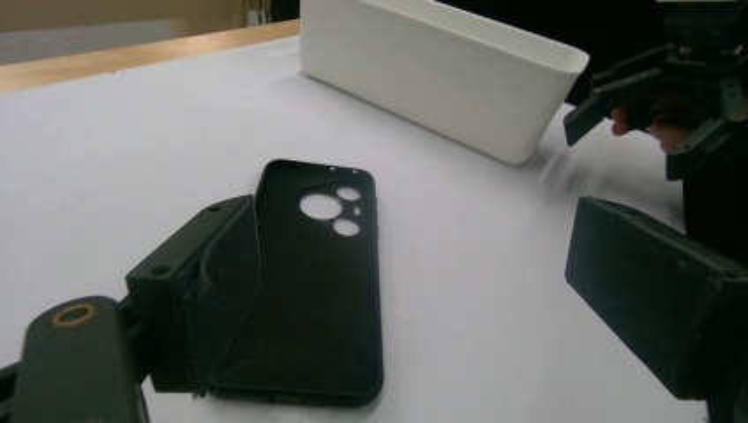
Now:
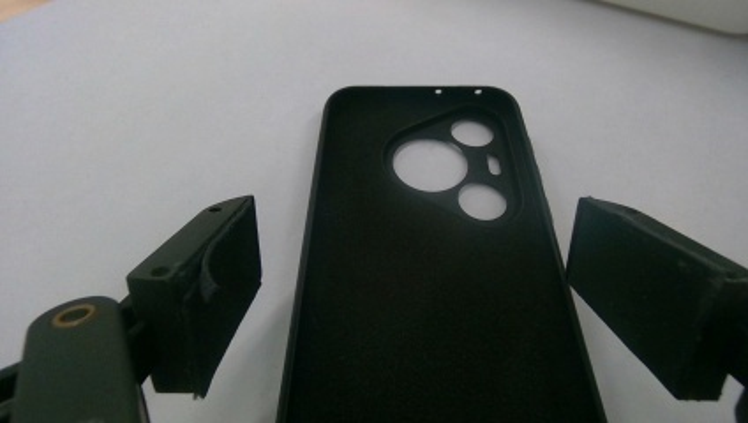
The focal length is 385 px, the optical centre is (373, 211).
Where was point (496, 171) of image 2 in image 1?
[357, 213]
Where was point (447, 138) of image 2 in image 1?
[334, 194]
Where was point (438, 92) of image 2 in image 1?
[332, 169]
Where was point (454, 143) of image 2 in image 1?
[337, 197]
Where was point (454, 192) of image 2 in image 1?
[332, 221]
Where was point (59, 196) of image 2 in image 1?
[84, 197]
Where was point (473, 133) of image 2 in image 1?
[349, 193]
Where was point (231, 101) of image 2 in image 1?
[203, 158]
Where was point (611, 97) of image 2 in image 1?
[433, 185]
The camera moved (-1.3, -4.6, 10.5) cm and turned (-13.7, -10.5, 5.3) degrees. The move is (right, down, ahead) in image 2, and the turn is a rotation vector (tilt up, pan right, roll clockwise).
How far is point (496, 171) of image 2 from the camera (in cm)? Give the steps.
Match in image 1: (357, 213)
Lens distortion: small
Without the rotation = (357, 213) rotated by (13.7, 10.5, -5.3) degrees = (425, 117)
Disparity in x = 425 - 496 = -71 px
Pixels from centre = 425 - 373 = 52 px
Depth = (focal length * move right - pixels from centre * move ahead) / disparity = (385 * (-1.3) - 52 * 10.5) / (-71) = (-500.5 - 546) / (-71) = -1046.5 / (-71) = 14.7 cm
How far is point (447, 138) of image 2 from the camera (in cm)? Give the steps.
Match in image 1: (334, 194)
Lens distortion: small
Without the rotation = (334, 194) rotated by (13.7, 10.5, -5.3) degrees = (399, 100)
Disparity in x = 399 - 447 = -48 px
Pixels from centre = 399 - 373 = 26 px
Depth = (focal length * move right - pixels from centre * move ahead) / disparity = (385 * (-1.3) - 26 * 10.5) / (-48) = (-500.5 - 273) / (-48) = -773.5 / (-48) = 16.1 cm
